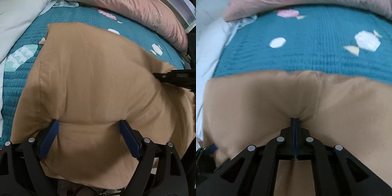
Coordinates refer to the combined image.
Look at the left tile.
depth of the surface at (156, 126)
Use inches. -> Looks like 5.1 in.
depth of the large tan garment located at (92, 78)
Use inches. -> Looks like 4.5 in.
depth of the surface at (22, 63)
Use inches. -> Looks like 5.5 in.
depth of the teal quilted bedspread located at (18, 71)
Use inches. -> Looks like 5.3 in.
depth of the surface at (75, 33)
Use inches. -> Looks like 4.5 in.
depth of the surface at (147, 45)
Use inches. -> Looks like 12.5 in.
